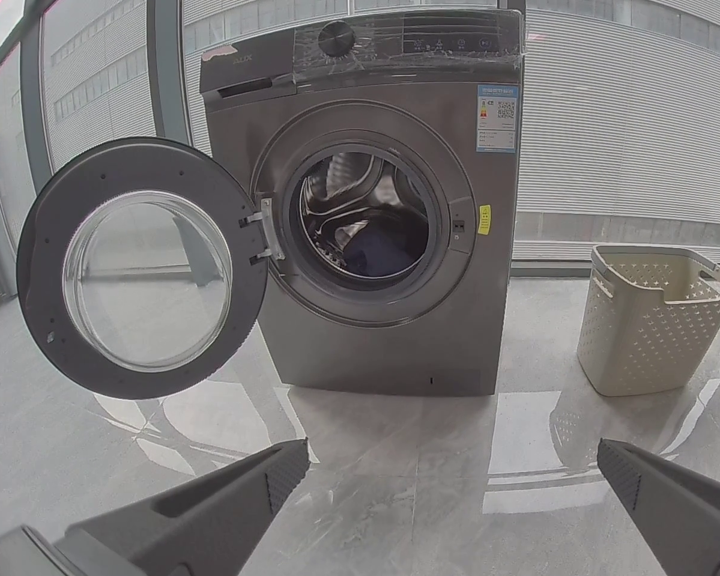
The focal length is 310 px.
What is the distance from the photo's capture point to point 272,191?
1.993ft

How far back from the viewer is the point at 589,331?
26.43 inches

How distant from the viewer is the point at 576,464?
1.652 ft

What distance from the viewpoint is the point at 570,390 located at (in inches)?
26.75

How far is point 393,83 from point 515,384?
764 millimetres

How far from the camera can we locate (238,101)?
527 mm

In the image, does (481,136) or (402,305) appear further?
(402,305)

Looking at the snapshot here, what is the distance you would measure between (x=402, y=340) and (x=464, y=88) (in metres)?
0.518

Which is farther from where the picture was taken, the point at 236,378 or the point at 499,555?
the point at 236,378

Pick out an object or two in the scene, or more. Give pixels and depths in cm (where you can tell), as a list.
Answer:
- basket (650,319): 48.0 cm
- machine (373,211)

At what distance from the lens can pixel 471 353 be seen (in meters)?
0.662

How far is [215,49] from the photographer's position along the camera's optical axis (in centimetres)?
49.1

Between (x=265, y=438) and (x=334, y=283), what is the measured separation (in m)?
0.430

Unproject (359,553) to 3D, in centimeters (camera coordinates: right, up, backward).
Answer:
(-3.1, -48.4, -47.4)

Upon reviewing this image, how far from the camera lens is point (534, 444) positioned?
58.0 centimetres

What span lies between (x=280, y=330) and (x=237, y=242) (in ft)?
0.875

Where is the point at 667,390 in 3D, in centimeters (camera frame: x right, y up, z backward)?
(82.4, -29.9, -55.9)

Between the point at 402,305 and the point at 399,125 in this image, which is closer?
the point at 399,125
